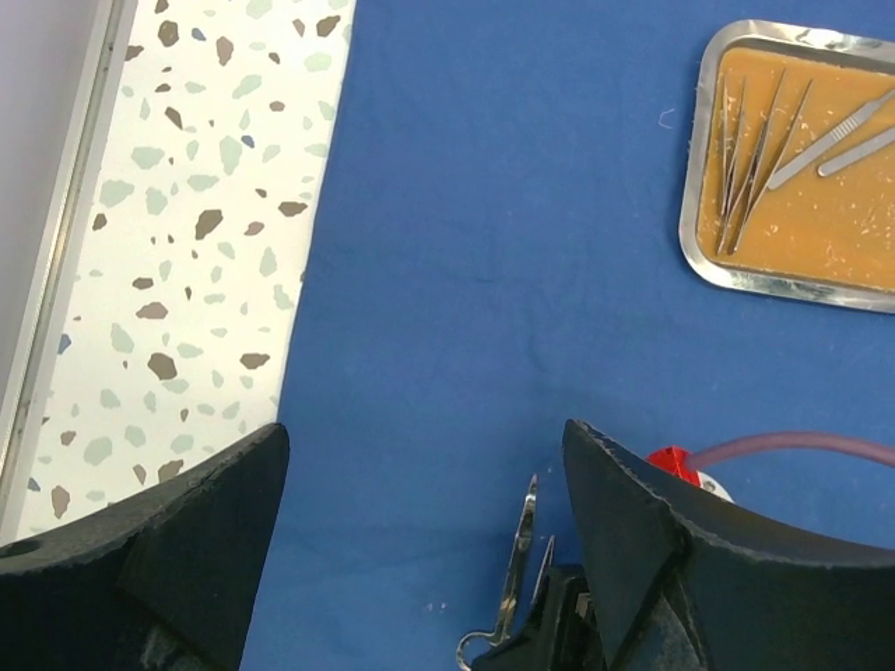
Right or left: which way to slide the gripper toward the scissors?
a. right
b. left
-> a
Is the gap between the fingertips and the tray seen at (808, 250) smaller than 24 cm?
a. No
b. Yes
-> a
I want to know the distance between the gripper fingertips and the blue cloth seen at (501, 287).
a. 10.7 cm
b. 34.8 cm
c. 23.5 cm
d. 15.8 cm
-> c
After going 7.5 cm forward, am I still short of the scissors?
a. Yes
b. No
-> b
